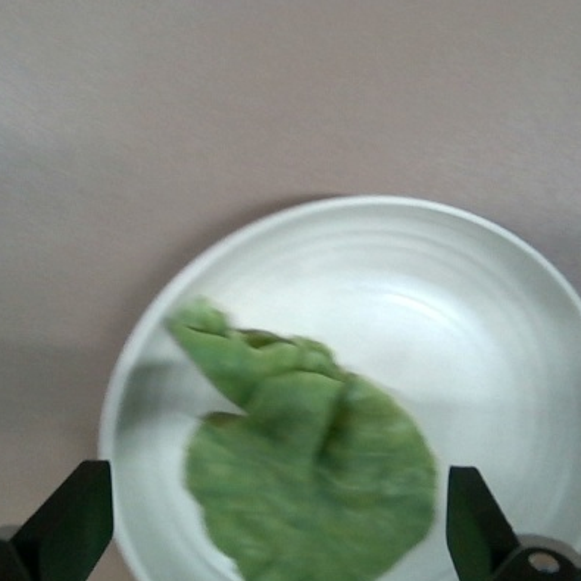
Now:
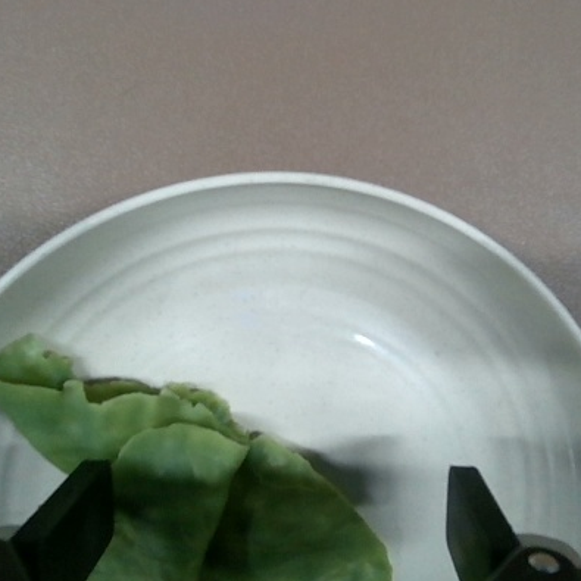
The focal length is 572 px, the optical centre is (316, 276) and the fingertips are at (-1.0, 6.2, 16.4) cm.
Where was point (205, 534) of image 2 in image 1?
[312, 442]
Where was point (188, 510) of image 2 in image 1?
[302, 428]
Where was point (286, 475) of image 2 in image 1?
[370, 404]
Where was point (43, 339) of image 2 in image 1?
[211, 300]
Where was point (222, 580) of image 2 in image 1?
[324, 473]
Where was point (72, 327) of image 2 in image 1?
[229, 292]
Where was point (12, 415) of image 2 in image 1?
[193, 352]
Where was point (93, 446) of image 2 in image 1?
[244, 376]
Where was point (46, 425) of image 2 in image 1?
[215, 360]
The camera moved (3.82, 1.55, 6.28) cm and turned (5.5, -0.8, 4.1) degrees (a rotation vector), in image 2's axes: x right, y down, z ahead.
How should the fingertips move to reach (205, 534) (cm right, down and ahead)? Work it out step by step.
In image 1: (312, 442)
Lens distortion: small
With the camera's turn undone = (312, 442) rotated by (-5.5, 0.8, -4.1) degrees = (334, 503)
Disparity in x = 334 − 205 = 129 px
Pixels from centre = 334 − 316 = 18 px
Depth = (focal length × move right − pixels from centre × move ahead) ÷ disparity = (572 × 3.82 − 18 × 6.28) ÷ 129 = (2185.04 − 113.04) ÷ 129 = 2072 ÷ 129 = 16.1 cm
Right of the camera = (x − centre x) × depth ÷ focal length = (205 − 316) × 16.1 ÷ 572 = -3.1 cm
Down from the camera = (y − centre y) × depth ÷ focal length = (534 − 276) × 16.1 ÷ 572 = 7.3 cm
From the fingertips = (right, down, depth) − fingertips = (-3.1, 7.3, 16.1) − (-1.0, 6.2, 16.4) = (-2.1, 1.1, -0.3) cm
Between the fingers? maybe
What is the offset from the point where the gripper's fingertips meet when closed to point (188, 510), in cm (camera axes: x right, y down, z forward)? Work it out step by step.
In image 1: (302, 428)
Lens distortion: small
With the camera's turn undone = (302, 428) rotated by (-5.5, 0.8, -4.1) degrees = (323, 489)
Disparity in x = 323 − 188 = 135 px
Pixels from centre = 323 − 316 = 7 px
Depth = (focal length × move right − pixels from centre × move ahead) ÷ disparity = (572 × 3.82 − 7 × 6.28) ÷ 135 = (2185.04 − 43.96) ÷ 135 = 2141.08 ÷ 135 = 15.9 cm
Right of the camera = (x − centre x) × depth ÷ focal length = (188 − 316) × 15.9 ÷ 572 = -3.6 cm
Down from the camera = (y − centre y) × depth ÷ focal length = (510 − 276) × 15.9 ÷ 572 = 6.5 cm
From the fingertips = (right, down, depth) − fingertips = (-3.6, 6.5, 15.9) − (-1.0, 6.2, 16.4) = (-2.6, 0.3, -0.5) cm
Between the fingers? maybe
